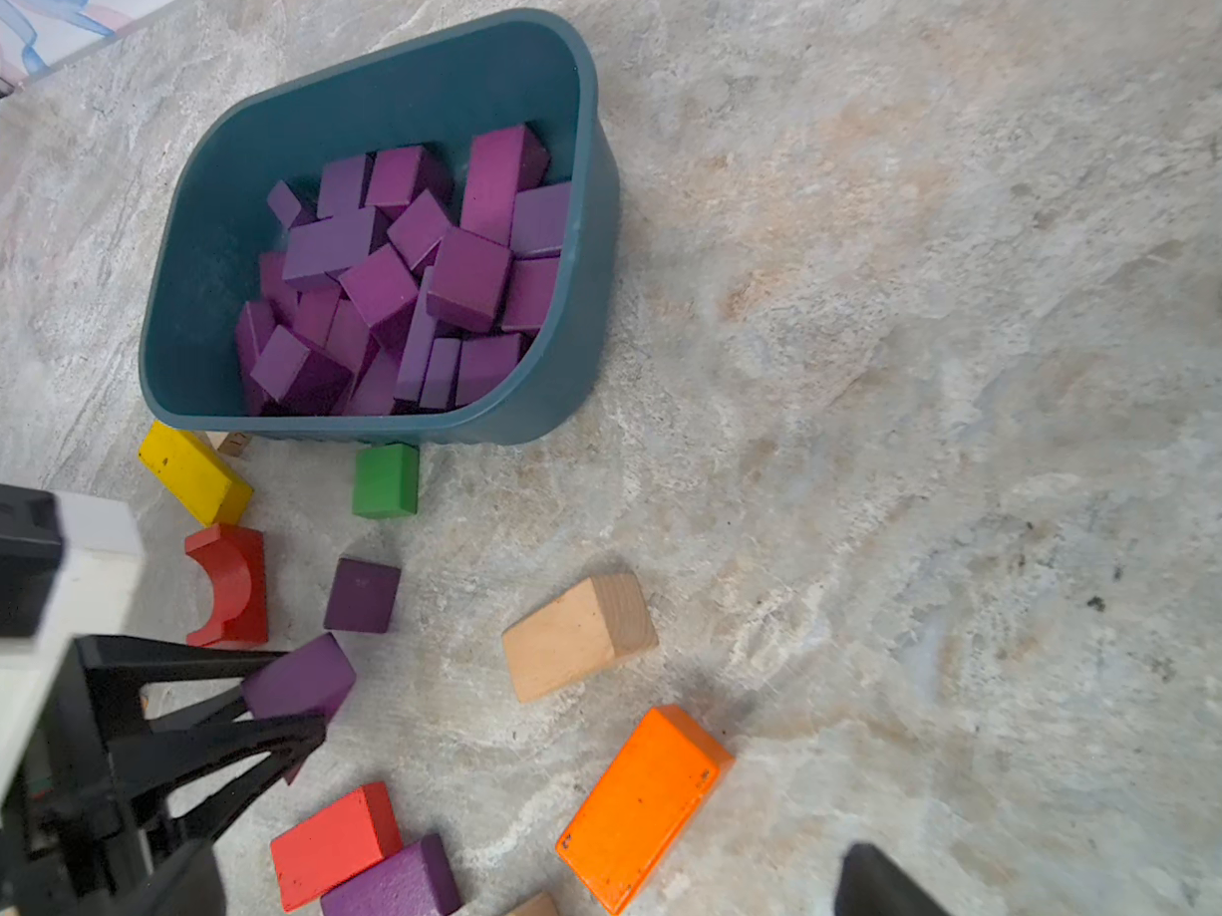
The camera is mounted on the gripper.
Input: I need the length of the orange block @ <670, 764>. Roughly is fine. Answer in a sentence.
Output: I make the orange block @ <670, 764> about 7 cm.
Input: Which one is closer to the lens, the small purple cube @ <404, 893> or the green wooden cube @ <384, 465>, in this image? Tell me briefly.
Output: Looks like the small purple cube.
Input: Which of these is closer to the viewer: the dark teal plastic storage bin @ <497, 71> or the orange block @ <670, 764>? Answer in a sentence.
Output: The orange block is nearer the lens.
